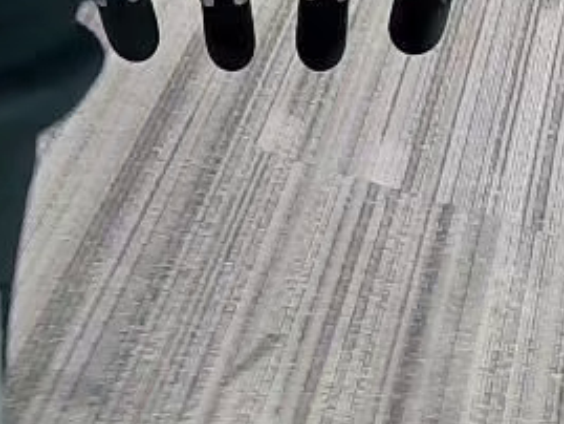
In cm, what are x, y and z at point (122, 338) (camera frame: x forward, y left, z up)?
(57.6, 13.9, -11.1)

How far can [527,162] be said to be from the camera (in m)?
0.657

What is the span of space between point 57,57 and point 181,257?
1.836 feet

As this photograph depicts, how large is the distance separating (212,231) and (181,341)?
10.6 cm

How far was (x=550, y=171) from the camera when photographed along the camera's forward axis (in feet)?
2.140

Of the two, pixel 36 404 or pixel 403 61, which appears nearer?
pixel 36 404

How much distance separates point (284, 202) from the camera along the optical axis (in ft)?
2.080

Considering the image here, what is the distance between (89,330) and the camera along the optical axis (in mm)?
578

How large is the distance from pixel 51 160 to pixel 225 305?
22.9 centimetres

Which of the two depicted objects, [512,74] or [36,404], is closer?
[36,404]

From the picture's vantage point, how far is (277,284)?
600 mm

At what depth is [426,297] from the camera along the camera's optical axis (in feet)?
1.957

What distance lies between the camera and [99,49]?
60mm

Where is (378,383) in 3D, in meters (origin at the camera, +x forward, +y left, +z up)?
(0.564, -0.082, -0.145)

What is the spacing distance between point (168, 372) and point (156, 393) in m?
0.020

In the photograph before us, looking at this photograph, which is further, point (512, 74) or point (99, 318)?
point (512, 74)

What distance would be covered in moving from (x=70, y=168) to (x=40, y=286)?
121mm

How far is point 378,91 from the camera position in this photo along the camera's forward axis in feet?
2.265

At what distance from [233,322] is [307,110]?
0.233 metres

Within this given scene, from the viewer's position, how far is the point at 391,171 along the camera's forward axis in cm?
65.0

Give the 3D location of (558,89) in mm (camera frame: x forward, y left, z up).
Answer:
(697, -289, 128)
